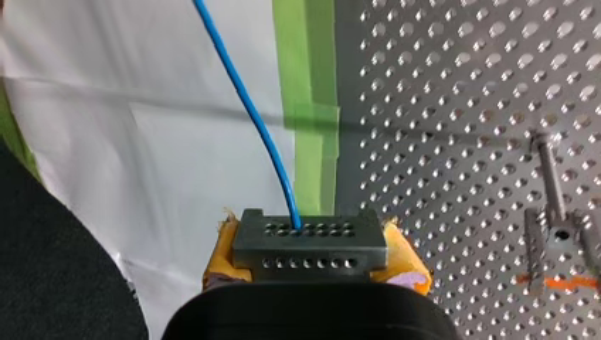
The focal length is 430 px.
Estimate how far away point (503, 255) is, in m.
0.351
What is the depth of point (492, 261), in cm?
35.7
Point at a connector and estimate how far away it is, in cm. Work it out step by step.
Pixel: (309, 241)
Endpoints: (234, 245), (384, 245)
Size in the image = 384 − 234 = 150 px
Real size ≈ 4.0 cm
Depth = focal length × real size ÷ size in the image = 430 × 4.0 ÷ 150 = 11.5 cm
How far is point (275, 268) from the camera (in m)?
0.114
